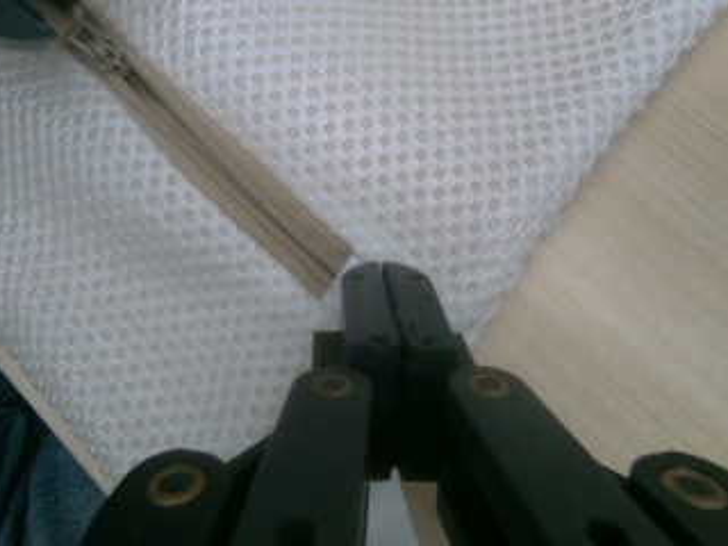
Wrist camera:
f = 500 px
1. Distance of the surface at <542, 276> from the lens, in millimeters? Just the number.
114
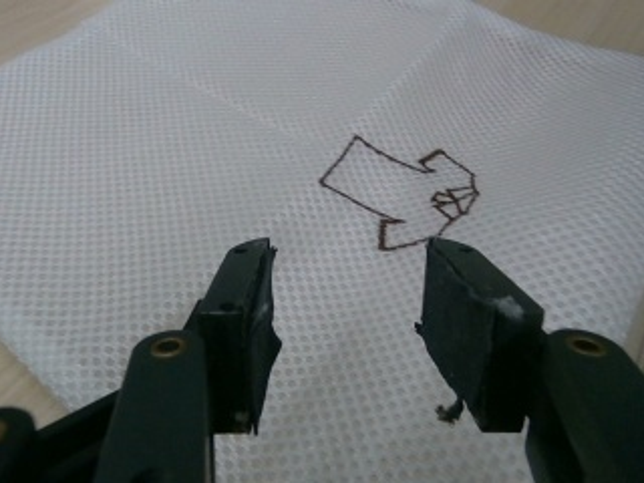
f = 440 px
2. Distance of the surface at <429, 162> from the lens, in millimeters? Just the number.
201
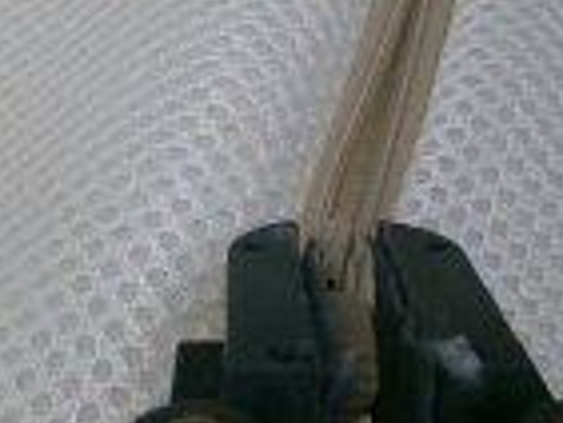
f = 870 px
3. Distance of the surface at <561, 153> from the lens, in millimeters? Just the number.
136
